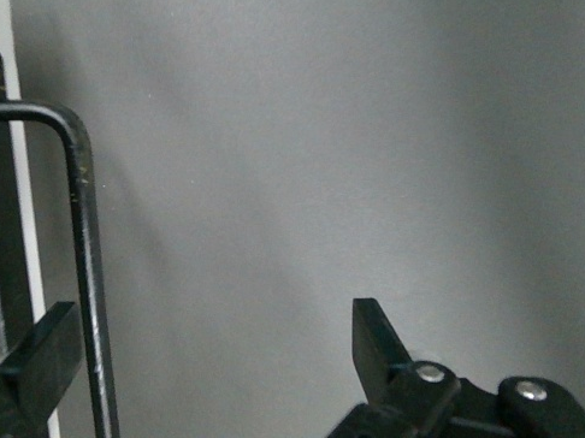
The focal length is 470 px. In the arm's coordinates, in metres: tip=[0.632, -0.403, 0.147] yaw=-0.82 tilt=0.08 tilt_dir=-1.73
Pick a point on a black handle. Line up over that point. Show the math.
Black handle: at (83, 256)
Where the gripper would land: (221, 211)
Offset right in the image ≈ -0.050 m
Offset up in the image ≈ 0.022 m (as if seen from straight overhead; perspective puts the point's pixel below the landing spot)
Image right, in the arm's axes = (cos(yaw), sin(yaw)) = (cos(-0.82), sin(-0.82)) = (0.682, -0.731)
Image up, in the arm's axes = (-sin(yaw), cos(yaw)) = (0.731, 0.682)
Move = offset right × image right + offset up × image up = -0.050 × (0.682, -0.731) + 0.022 × (0.731, 0.682) = (-0.018, 0.052) m
Target = tip + move = (0.632, -0.403) + (-0.018, 0.052) = (0.614, -0.351) m
Distance to move = √((-0.018)² + 0.052²) = 0.055 m
Lined up before the move (within 0.02 m)? 0.055 ≥ 0.02, so no
